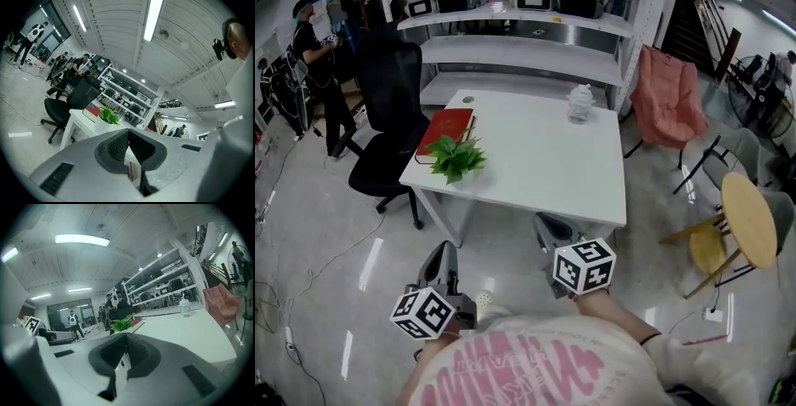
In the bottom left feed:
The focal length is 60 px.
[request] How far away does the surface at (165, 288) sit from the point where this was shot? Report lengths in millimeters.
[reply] 1249 mm.
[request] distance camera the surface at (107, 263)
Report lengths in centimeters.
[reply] 204.7 cm.
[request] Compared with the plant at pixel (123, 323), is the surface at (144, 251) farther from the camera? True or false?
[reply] True.
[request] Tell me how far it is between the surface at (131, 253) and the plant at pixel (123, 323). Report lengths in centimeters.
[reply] 252.7 cm.
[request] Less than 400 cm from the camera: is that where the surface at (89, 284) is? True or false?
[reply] True.
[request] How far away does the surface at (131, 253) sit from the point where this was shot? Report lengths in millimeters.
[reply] 1847 mm.
